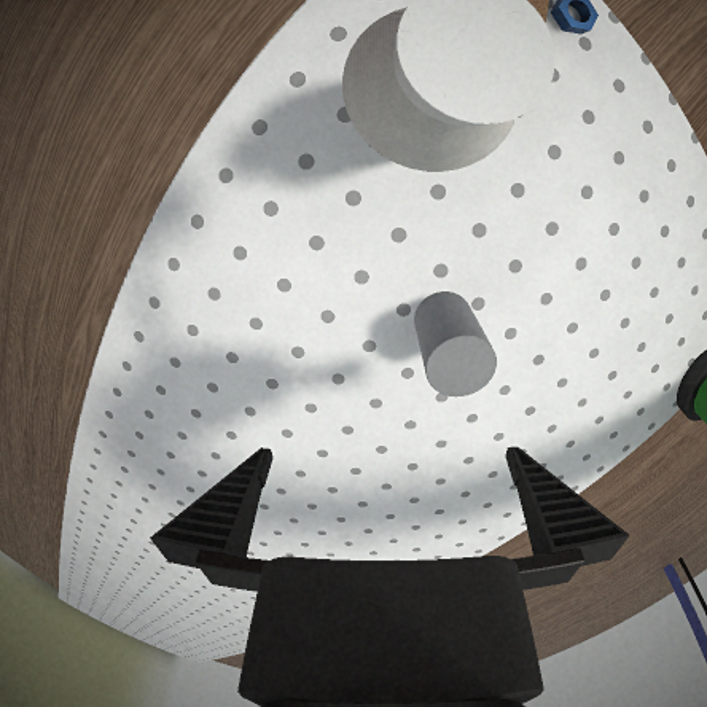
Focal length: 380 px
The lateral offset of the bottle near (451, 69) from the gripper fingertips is 11 millimeters right.
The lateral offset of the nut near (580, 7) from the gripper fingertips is 124 millimeters right.
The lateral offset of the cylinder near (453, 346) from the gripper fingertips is 35 millimeters right.
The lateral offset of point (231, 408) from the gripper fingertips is 133 millimeters left.
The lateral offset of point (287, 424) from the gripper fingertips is 86 millimeters left.
